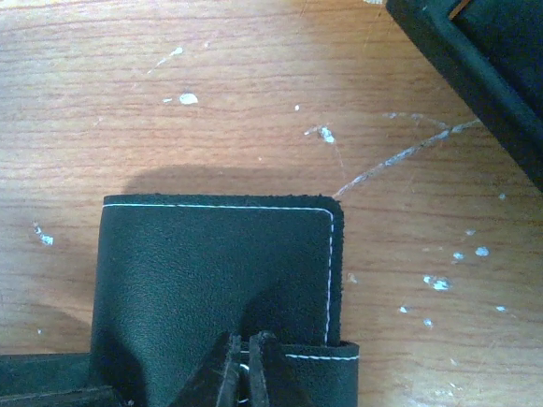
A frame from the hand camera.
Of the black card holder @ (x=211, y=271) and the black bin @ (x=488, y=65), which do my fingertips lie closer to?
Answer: The black card holder.
